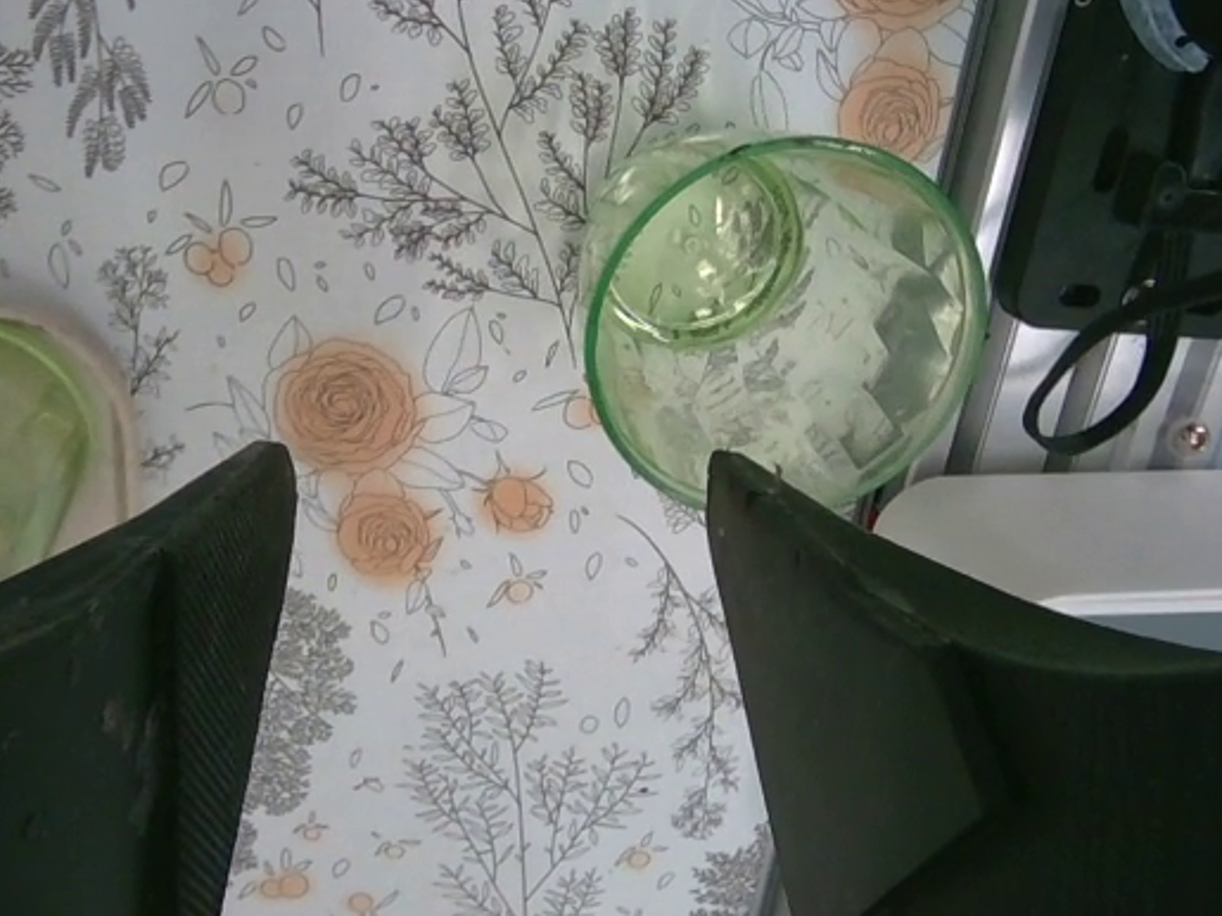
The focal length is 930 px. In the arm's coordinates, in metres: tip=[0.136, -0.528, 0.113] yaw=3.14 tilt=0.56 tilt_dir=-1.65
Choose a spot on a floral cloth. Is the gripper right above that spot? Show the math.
Floral cloth: pixel (252, 74)
Where the gripper would land: (482, 302)
Error right in the image ≈ -0.054 m
Error up in the image ≈ 0.058 m
Image right, in the arm's axes = (cos(yaw), sin(yaw)) = (cos(3.14), sin(3.14)) = (-1.000, 0.002)
Image up, in the arm's axes = (-sin(yaw), cos(yaw)) = (-0.002, -1.000)
Move = error right × image right + error up × image up = -0.054 × (-1.000, 0.002) + 0.058 × (-0.002, -1.000) = (0.054, -0.058) m
New position = tip + move = (0.136, -0.528) + (0.054, -0.058) = (0.190, -0.586) m
Length of the move = √(0.054² + (-0.058)²) = 0.079 m
Lined up (within 0.02 m)? 0.079 ≥ 0.02, so no
